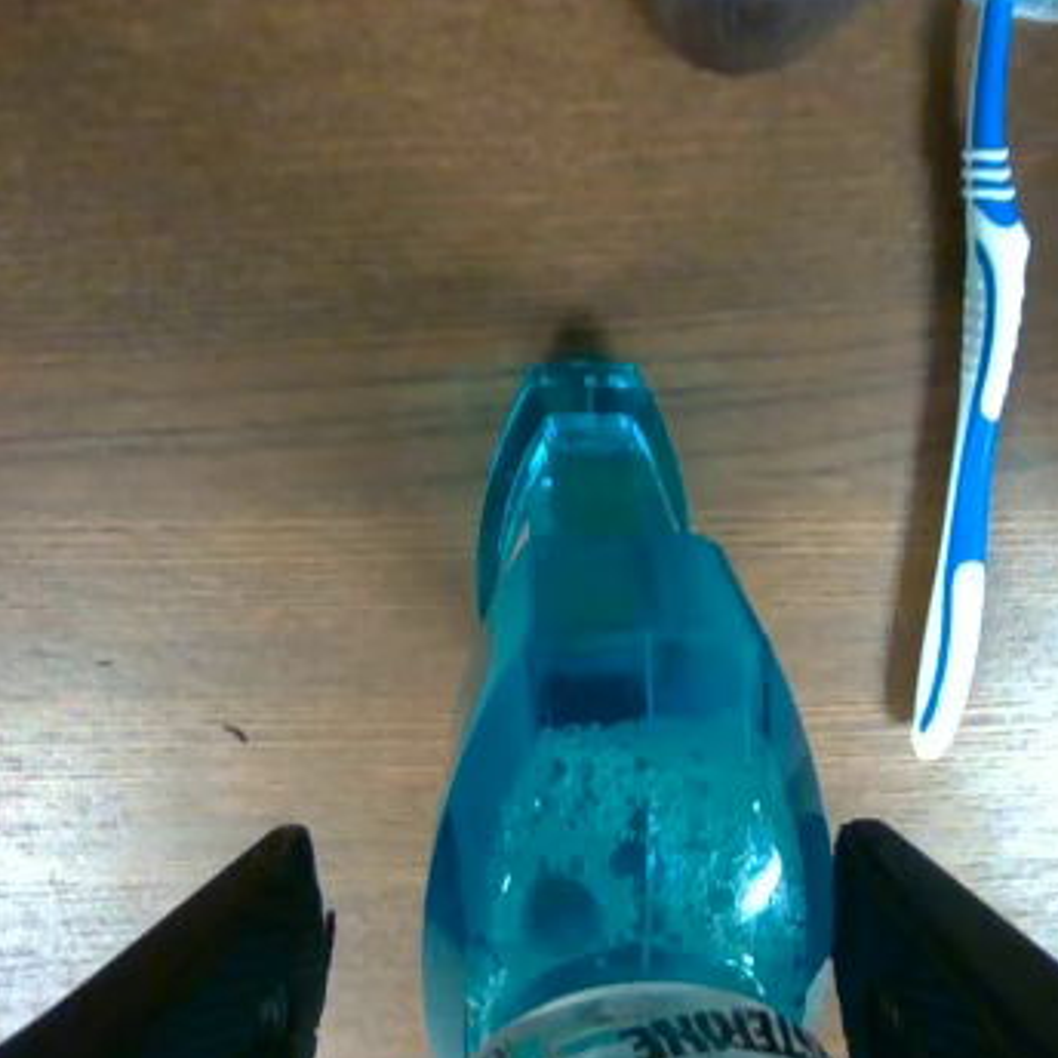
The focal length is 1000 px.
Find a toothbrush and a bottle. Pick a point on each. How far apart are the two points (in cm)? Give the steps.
Toothbrush: pixel (998, 235), depth ~ 18.5 cm
Bottle: pixel (628, 878), depth ~ 8.0 cm
Difference in the image plane ~ 11.0 cm
Depth difference = 18.5 - 8.0 = 10.5 cm
Total distance = sqrt(difference in the image plane**2 + depth difference**2) = sqrt(11.0**2 + 10.5**2) = 15.2 cm
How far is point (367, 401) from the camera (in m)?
0.204
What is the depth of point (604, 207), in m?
0.193
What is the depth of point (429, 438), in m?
0.207
